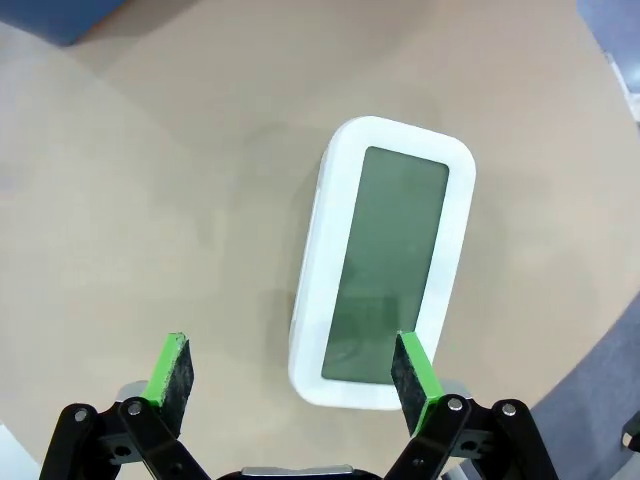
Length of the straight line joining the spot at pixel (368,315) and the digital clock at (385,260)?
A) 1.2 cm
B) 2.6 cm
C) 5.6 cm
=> B
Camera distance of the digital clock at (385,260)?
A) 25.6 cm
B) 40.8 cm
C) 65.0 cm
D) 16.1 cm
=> D
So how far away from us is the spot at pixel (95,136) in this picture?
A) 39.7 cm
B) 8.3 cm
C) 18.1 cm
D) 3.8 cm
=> C
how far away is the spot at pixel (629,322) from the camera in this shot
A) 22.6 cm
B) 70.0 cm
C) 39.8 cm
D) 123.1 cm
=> D
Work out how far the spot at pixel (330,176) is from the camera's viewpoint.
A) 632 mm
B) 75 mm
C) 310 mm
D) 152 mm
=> D
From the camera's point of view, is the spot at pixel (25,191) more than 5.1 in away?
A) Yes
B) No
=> A
